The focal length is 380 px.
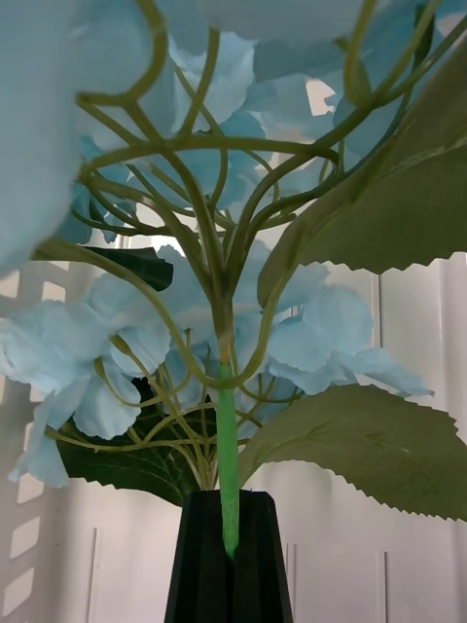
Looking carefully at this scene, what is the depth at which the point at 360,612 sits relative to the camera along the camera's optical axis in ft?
0.636

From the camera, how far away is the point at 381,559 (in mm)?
197

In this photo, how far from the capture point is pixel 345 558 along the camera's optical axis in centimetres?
19.9

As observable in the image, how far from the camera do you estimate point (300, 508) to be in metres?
0.205

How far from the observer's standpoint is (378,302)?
0.723ft

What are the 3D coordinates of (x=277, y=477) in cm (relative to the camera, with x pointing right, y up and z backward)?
(2.6, -9.1, -20.9)

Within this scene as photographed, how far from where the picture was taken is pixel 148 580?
0.205 m

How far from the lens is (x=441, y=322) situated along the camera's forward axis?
0.705 feet

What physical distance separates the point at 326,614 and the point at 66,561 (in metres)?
0.143

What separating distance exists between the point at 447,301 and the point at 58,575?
0.872 feet

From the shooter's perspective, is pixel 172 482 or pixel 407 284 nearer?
pixel 172 482

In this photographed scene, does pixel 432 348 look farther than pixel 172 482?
Yes

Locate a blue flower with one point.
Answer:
(146,322)

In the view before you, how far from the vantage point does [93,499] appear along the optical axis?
0.707 feet

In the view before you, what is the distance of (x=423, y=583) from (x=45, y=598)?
19.9cm

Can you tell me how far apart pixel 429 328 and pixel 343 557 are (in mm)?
132

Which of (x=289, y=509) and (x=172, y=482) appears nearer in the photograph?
(x=172, y=482)

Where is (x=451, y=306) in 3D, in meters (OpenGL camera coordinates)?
(0.125, 0.003, -0.215)
